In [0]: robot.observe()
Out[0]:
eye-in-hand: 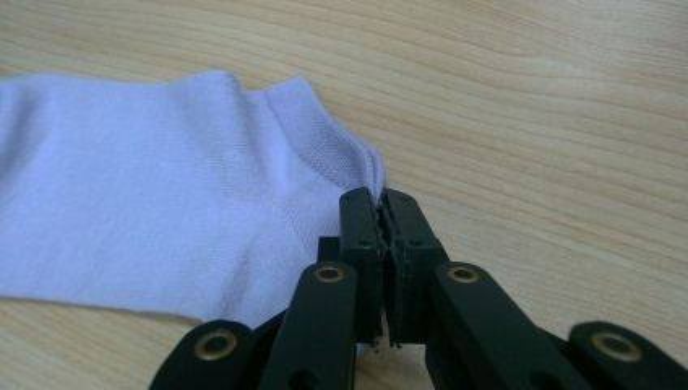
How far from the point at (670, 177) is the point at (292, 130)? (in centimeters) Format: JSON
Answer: {"value_cm": 13.1}
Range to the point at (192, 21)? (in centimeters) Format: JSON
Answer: {"value_cm": 15.3}
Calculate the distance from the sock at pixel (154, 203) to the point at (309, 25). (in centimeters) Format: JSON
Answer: {"value_cm": 10.0}
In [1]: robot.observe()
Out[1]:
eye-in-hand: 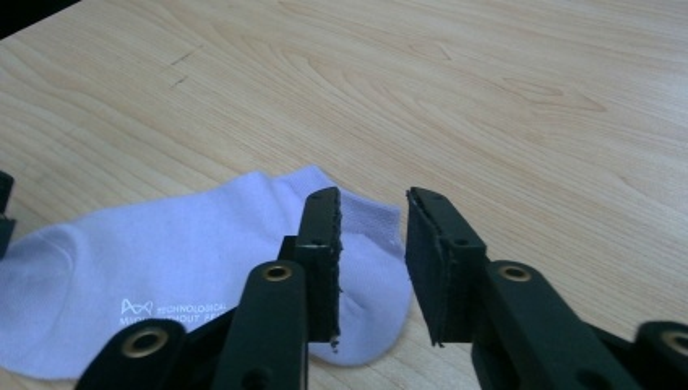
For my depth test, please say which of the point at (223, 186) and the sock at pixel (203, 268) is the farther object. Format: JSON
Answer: {"value": "point at (223, 186)"}
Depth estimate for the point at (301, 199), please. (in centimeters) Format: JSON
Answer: {"value_cm": 17.9}
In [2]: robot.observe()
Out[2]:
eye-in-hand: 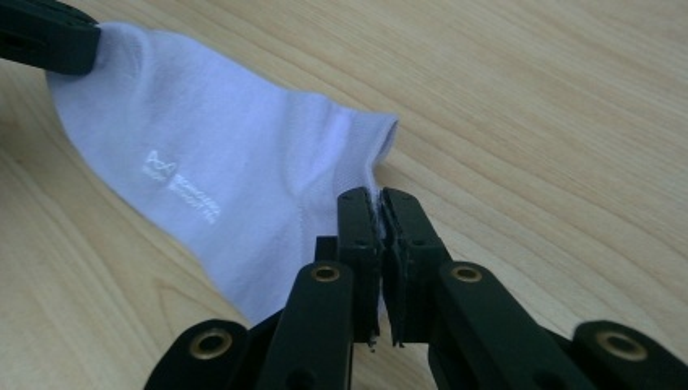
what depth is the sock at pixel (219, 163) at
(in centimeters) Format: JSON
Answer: {"value_cm": 15.7}
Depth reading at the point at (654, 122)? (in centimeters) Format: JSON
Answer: {"value_cm": 14.8}
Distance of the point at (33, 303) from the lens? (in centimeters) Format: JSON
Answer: {"value_cm": 14.7}
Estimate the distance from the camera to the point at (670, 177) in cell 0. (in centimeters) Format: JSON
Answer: {"value_cm": 12.2}
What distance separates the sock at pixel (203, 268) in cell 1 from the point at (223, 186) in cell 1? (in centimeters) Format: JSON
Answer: {"value_cm": 4.9}
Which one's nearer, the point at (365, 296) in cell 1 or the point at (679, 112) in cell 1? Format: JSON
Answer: {"value": "point at (365, 296) in cell 1"}
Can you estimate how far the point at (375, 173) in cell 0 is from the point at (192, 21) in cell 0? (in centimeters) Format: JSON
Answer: {"value_cm": 11.5}
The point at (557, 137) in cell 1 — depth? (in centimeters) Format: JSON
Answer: {"value_cm": 19.7}
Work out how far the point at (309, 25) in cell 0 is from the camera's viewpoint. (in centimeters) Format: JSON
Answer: {"value_cm": 15.2}
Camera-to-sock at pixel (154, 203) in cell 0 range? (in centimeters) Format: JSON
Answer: {"value_cm": 9.7}
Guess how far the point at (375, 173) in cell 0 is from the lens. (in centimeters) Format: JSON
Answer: {"value_cm": 10.0}
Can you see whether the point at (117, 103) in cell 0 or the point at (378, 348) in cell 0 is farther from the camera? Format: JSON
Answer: {"value": "point at (117, 103) in cell 0"}
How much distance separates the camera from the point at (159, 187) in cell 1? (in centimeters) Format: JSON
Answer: {"value_cm": 18.8}
